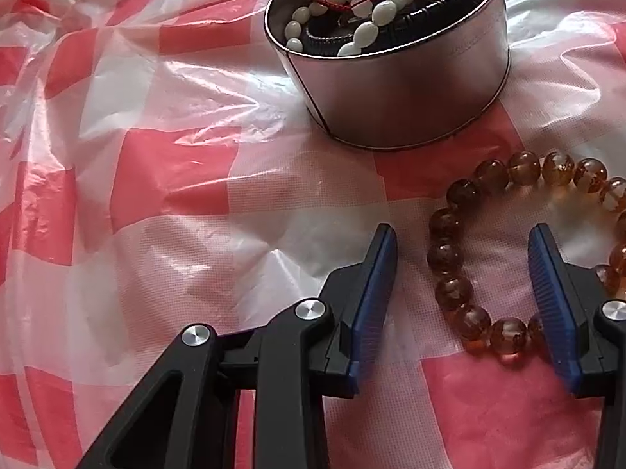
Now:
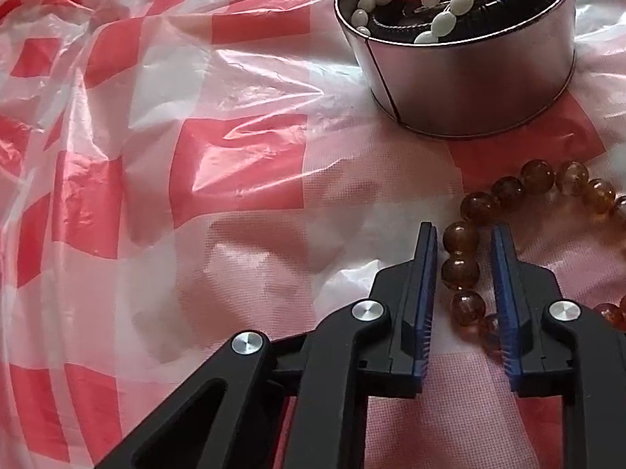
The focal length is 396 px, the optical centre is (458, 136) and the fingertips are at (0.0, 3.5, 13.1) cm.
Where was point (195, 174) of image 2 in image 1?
[137, 184]
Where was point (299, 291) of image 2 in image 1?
[223, 295]
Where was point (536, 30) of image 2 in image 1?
[456, 39]
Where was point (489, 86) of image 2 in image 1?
[413, 97]
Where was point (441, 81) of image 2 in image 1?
[365, 92]
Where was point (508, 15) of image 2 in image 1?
[431, 24]
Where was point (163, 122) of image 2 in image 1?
[108, 131]
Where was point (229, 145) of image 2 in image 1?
[169, 156]
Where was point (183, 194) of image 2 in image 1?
[124, 203]
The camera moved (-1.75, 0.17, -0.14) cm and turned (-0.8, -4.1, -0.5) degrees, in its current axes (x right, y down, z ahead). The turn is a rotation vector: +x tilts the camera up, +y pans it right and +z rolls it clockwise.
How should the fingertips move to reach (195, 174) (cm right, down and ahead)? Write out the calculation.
Same point in image 1: (137, 184)
Lens distortion: too large to triangulate
Depth ≈ 12.2 cm
Right of the camera ≈ -9.7 cm
Down from the camera ≈ 1.4 cm
From the fingertips = (right, down, depth) − fingertips = (-9.7, 1.4, 12.2) − (0.0, 3.5, 13.1) = (-9.7, -2.1, -0.9) cm
Between the fingers? no
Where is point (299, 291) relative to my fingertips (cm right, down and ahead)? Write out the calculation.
Same point in image 1: (223, 295)
Lens distortion: too large to triangulate
Depth ≈ 11.1 cm
Right of the camera ≈ -5.0 cm
Down from the camera ≈ 4.9 cm
From the fingertips = (right, down, depth) − fingertips = (-5.0, 4.9, 11.1) − (0.0, 3.5, 13.1) = (-5.0, 1.4, -2.0) cm
Between the fingers? no
